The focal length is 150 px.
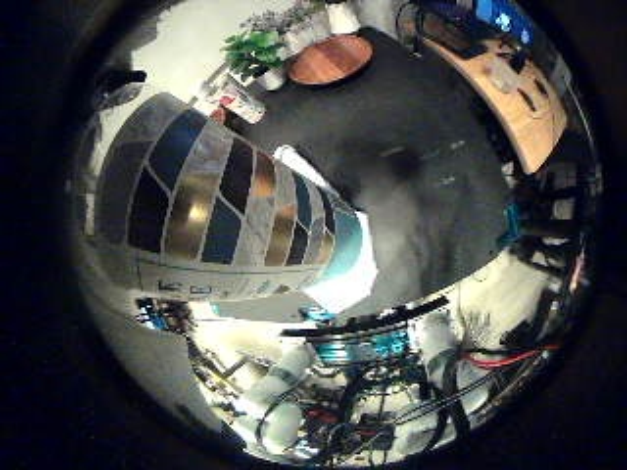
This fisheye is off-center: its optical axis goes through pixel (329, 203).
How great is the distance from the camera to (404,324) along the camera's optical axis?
30.2 cm

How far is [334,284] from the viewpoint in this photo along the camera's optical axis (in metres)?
0.269

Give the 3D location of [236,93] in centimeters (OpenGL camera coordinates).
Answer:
(-26.1, 28.6, -29.2)

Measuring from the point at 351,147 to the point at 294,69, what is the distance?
336 mm

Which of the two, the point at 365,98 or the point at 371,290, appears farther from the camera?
the point at 365,98

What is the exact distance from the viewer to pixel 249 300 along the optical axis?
0.370m

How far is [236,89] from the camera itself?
28.7 centimetres

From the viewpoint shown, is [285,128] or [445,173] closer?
[445,173]

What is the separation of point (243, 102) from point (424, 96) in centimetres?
48.8

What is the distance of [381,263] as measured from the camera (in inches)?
11.04

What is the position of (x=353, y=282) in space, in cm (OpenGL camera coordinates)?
(4.1, -16.7, -26.4)

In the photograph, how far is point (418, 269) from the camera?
0.258m

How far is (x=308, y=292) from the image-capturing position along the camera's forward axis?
288mm

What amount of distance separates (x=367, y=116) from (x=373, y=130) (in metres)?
0.041

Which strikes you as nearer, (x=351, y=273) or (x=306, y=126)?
(x=351, y=273)

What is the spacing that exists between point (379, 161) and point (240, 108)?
0.415 m

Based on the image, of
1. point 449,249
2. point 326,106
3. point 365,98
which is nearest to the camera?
point 449,249

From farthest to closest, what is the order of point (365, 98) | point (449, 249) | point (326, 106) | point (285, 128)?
point (285, 128) > point (326, 106) > point (365, 98) > point (449, 249)

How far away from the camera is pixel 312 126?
356 mm

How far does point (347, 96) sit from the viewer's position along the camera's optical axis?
0.338 metres

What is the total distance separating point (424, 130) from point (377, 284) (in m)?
0.356

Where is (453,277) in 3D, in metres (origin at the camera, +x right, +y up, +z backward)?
(0.259, -0.168, -0.231)

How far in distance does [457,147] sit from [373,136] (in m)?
0.198
